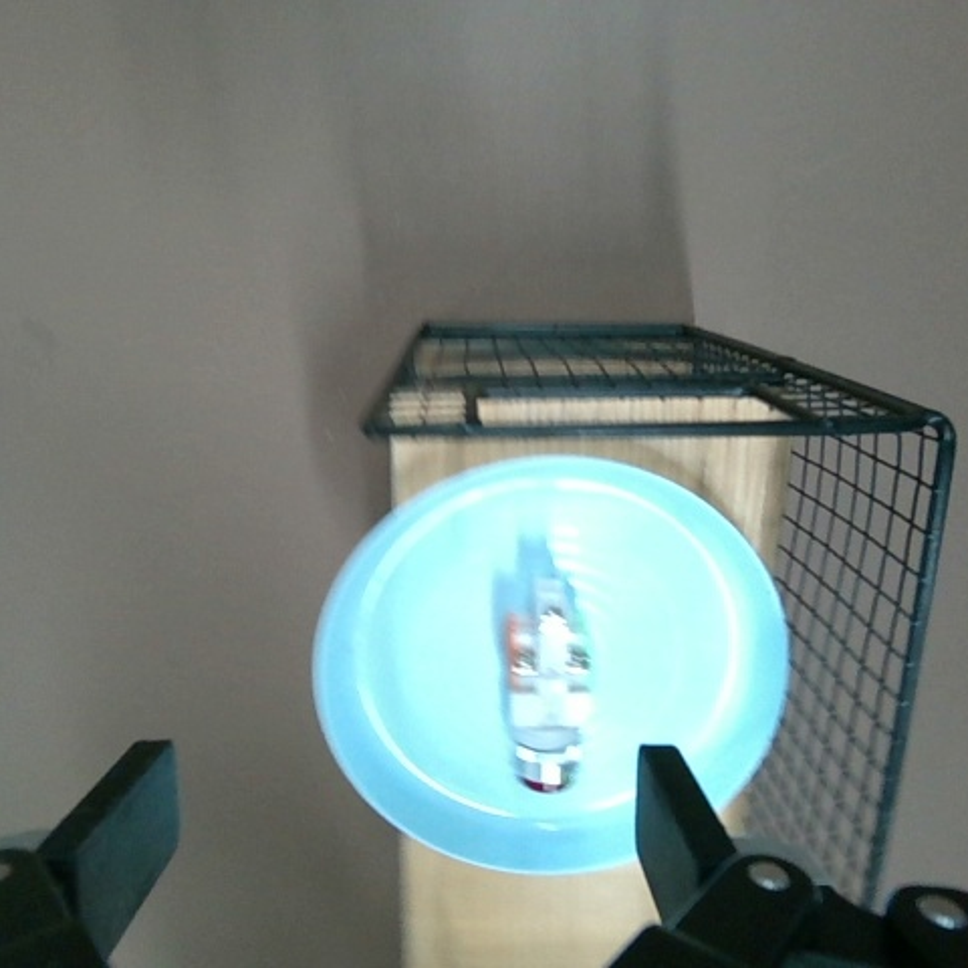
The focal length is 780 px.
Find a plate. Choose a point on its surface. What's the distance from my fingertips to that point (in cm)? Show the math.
Where the fingertips would meet: at (407, 788), depth ≈ 16.4 cm
Plate: at (676, 599), depth ≈ 31.3 cm
Ahead = object depth - fingertip depth = 31.3 - 16.4 = 14.9 cm
Right of the fingertips ≈ 9.9 cm
Down from the fingertips ≈ -1.9 cm
Total distance = sqrt(ahead^2 + right^2 + down^2) = sqrt(14.9^2 + 9.9^2 + (-1.9)^2) = 18.0 cm
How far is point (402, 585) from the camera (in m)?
0.312
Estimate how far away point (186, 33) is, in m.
0.402
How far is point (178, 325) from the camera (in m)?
0.443
